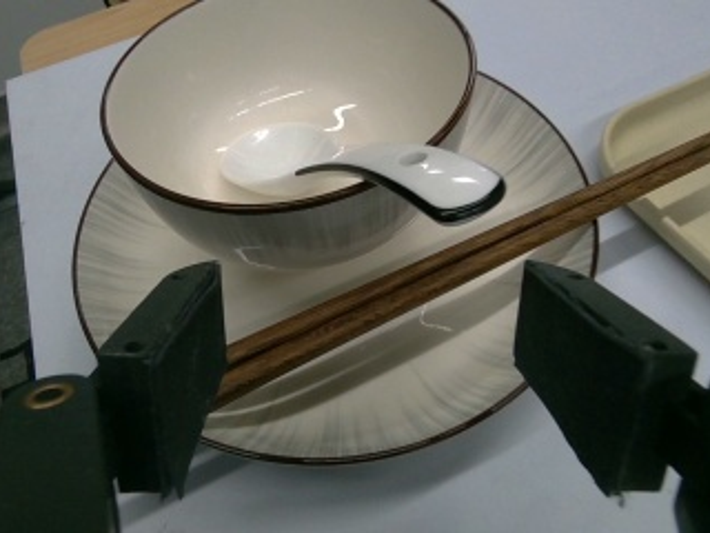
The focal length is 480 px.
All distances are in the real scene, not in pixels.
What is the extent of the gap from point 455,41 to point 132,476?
147mm

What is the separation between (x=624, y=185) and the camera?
0.160m

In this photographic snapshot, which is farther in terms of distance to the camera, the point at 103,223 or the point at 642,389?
the point at 103,223

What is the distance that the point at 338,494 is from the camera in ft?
0.480

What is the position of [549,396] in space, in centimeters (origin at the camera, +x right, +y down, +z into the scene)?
(3.5, 2.4, 9.0)

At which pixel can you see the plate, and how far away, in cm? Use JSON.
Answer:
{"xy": [384, 409], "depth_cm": 14.8}

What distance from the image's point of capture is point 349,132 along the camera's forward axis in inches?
7.53

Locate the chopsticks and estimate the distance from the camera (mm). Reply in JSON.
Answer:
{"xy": [473, 249], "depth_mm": 145}

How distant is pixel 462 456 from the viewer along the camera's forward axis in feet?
0.495

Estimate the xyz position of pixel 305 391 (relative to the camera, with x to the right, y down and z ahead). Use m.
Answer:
(-0.017, 0.041, 0.156)

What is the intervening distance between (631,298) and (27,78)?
33.0 centimetres

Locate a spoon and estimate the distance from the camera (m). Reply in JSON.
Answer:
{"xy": [373, 169], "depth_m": 0.108}

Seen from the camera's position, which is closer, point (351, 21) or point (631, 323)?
point (631, 323)

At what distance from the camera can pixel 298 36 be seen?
182 millimetres

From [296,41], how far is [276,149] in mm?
42

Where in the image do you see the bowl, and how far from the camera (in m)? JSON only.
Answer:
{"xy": [296, 101], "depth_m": 0.192}

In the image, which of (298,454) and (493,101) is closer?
(298,454)

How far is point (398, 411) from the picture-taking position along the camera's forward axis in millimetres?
146

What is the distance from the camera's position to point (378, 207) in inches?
4.92

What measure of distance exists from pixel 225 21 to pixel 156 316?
14.2cm

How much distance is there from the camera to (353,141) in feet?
0.623
